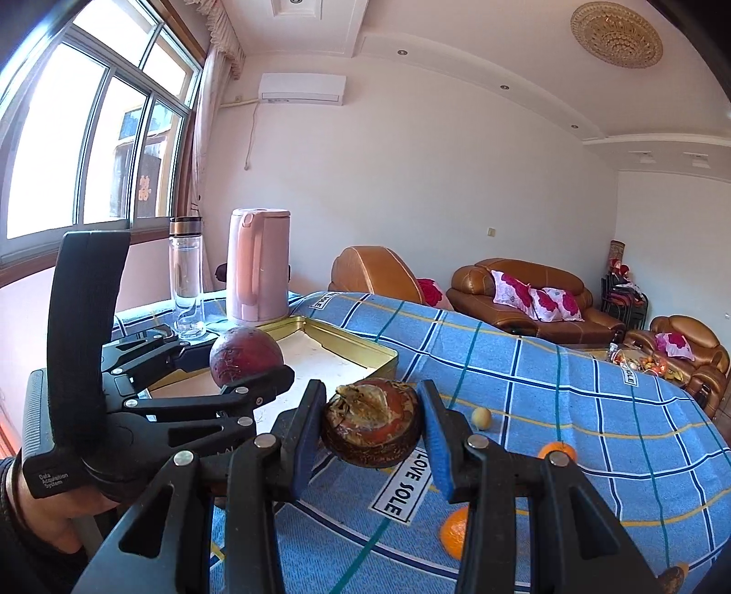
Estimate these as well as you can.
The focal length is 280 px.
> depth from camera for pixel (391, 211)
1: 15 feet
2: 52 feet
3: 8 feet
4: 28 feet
3
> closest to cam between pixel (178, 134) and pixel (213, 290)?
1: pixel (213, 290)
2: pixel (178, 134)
2
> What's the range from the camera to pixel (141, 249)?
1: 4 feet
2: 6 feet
1
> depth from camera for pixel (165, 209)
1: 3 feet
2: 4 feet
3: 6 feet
3
